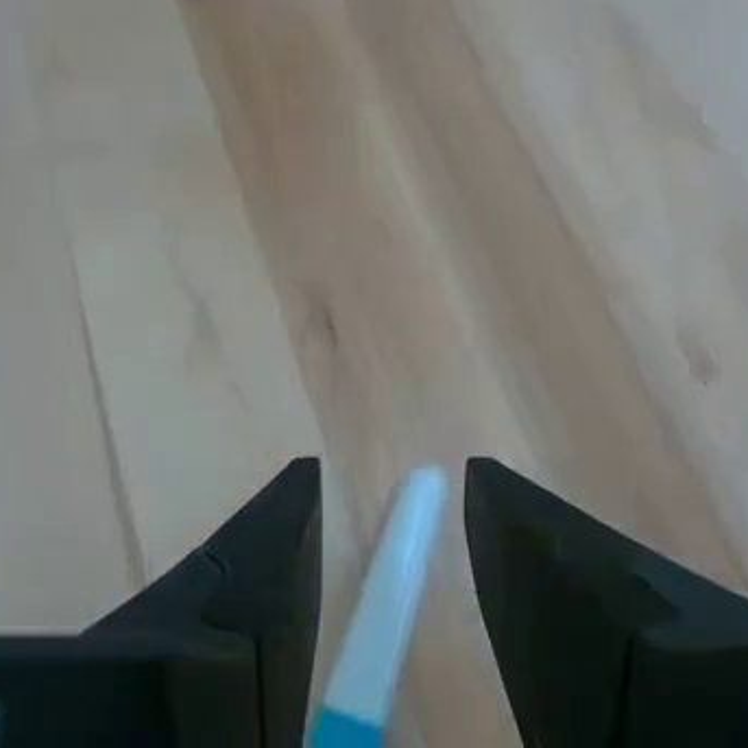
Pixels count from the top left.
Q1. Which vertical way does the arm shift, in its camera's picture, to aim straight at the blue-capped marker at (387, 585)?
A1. Down

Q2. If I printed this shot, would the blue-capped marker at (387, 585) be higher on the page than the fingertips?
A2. No

